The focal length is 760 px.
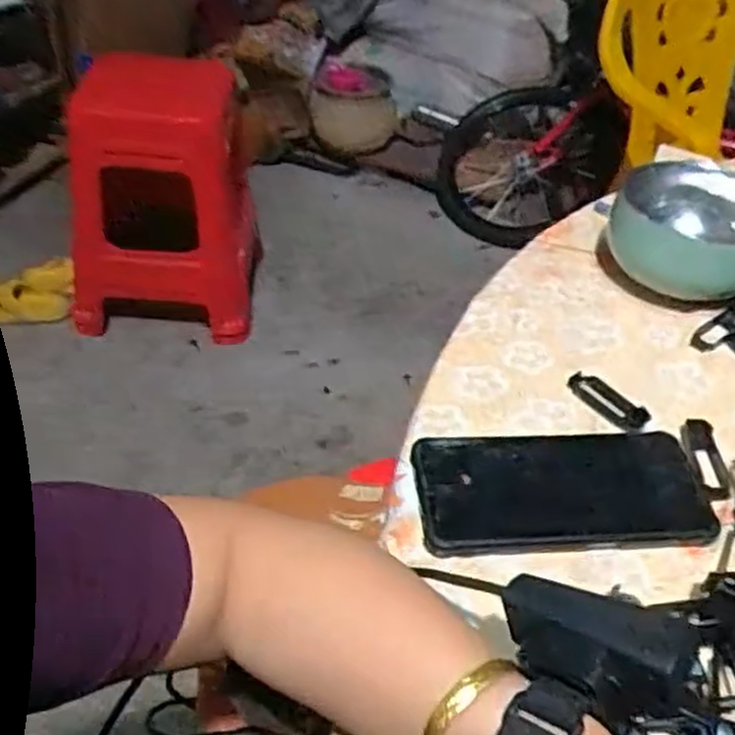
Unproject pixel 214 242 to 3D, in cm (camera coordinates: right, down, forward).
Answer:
(-30.9, -25.2, 152.9)

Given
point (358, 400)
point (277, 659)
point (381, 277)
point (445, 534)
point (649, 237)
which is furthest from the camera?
point (381, 277)

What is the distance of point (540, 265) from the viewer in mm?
611

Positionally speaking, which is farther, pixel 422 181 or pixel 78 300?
pixel 422 181

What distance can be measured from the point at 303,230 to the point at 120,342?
570 mm

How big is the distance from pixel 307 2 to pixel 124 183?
1.097 metres

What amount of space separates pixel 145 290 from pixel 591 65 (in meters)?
1.329

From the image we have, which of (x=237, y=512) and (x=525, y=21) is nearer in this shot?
(x=237, y=512)

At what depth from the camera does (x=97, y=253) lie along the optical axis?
1.541 meters

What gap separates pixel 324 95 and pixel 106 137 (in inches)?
38.66

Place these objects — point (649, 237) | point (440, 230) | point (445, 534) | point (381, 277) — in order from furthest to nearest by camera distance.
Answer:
point (440, 230) > point (381, 277) > point (649, 237) > point (445, 534)

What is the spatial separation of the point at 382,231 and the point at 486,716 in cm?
185.9

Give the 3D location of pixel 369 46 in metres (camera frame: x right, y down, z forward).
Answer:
(0.007, -0.954, 2.252)

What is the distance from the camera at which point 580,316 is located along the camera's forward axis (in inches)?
22.26

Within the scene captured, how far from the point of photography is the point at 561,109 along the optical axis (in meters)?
2.152

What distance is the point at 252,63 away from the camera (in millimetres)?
2291

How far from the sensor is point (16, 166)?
6.743ft

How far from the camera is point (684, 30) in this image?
5.132 ft

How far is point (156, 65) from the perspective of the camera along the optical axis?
1.551 metres

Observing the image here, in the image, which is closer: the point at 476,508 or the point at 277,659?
the point at 277,659

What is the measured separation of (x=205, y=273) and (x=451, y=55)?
114.4 centimetres

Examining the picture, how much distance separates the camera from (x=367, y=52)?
7.359 ft

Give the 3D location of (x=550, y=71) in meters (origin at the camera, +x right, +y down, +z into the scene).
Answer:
(0.510, -0.827, 2.113)
